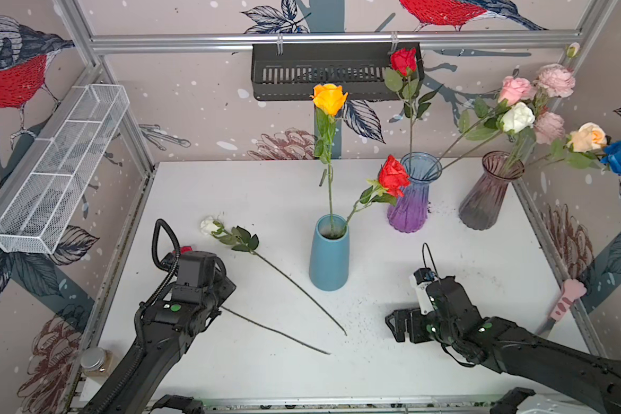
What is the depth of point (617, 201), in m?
0.836
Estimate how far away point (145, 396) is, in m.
0.497
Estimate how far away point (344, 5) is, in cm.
93.6
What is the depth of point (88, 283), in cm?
97.5
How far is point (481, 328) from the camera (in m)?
0.655
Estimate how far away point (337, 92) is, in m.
0.736
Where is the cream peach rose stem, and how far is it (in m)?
(581, 147), 0.691 m
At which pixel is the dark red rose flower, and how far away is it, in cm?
(401, 77), 86.9 cm
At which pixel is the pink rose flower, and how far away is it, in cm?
(513, 90), 77.5 cm
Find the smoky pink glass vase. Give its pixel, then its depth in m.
(481, 204), 1.014 m
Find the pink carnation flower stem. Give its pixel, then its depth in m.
(549, 127), 0.863 m
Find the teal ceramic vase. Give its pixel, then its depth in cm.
(329, 271), 94.4 cm
